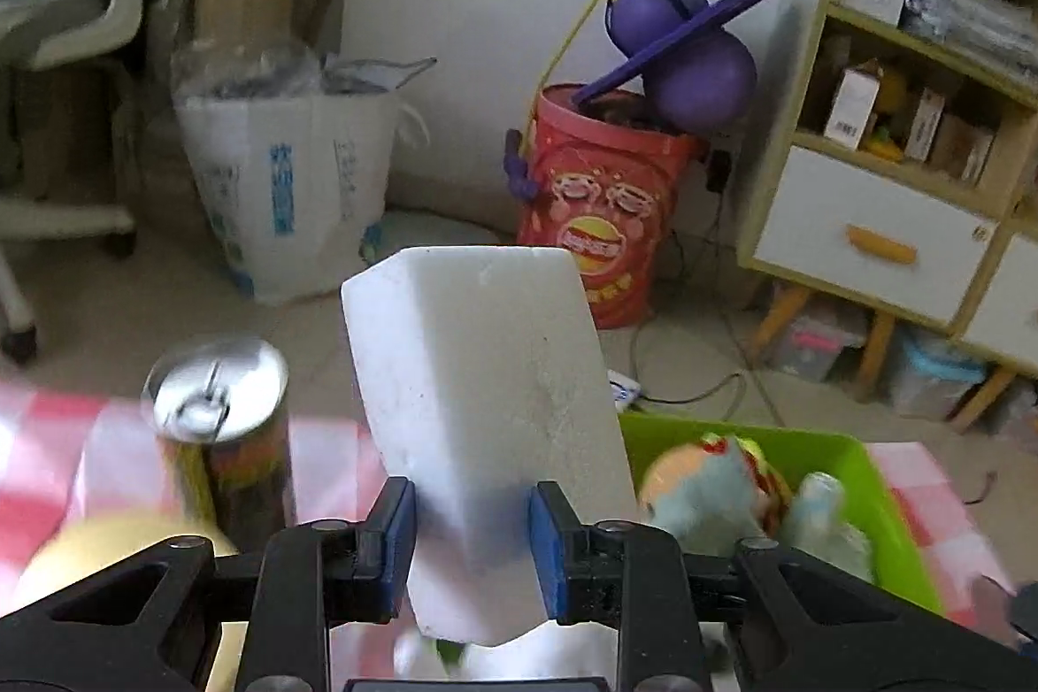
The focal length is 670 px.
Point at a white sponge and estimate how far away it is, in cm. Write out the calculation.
Location: (480, 368)
Opposite edges: (451, 248), (541, 621)
Size in pixels = √((541 - 451)² + (621 - 248)²) = 384 px
Real size ≈ 9.2 cm
Distance = focal length × real size / size in pixels = 670 × 9.2 / 384 = 16.1 cm
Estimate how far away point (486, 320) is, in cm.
16.1
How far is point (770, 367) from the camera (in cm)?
104.0
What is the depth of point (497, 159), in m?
1.23
